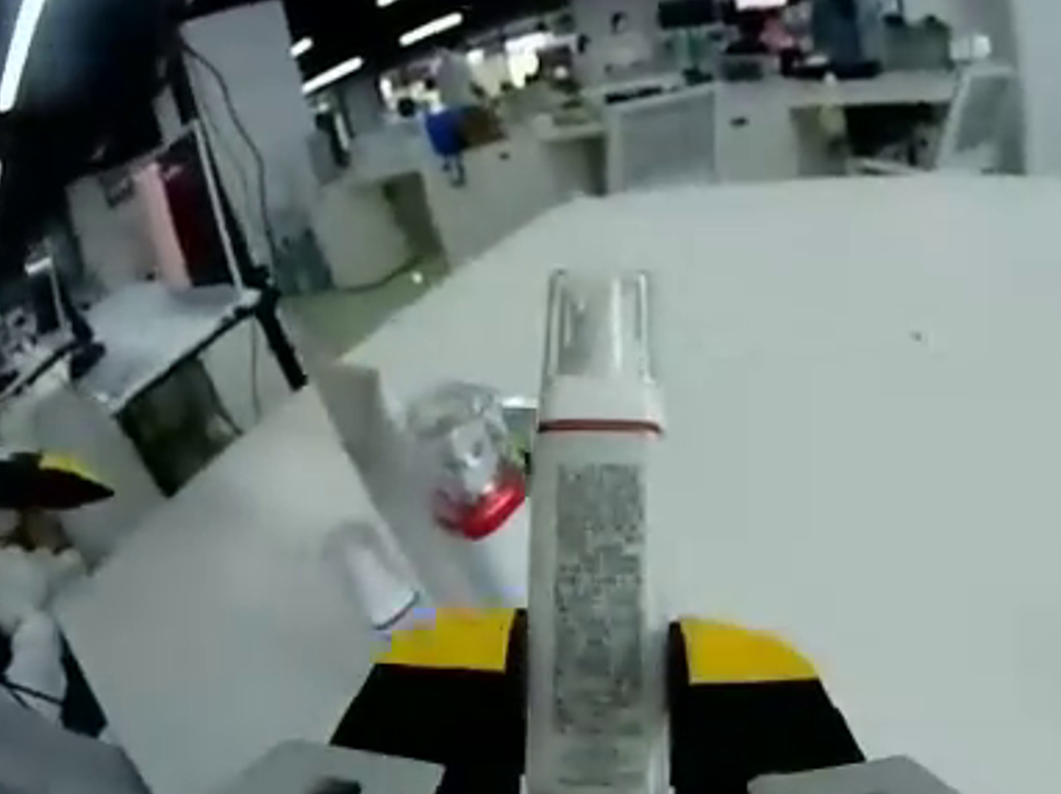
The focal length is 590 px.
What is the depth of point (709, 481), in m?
0.389
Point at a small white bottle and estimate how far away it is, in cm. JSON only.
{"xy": [598, 626], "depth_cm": 9.8}
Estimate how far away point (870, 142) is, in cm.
306.6
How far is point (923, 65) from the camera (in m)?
2.944
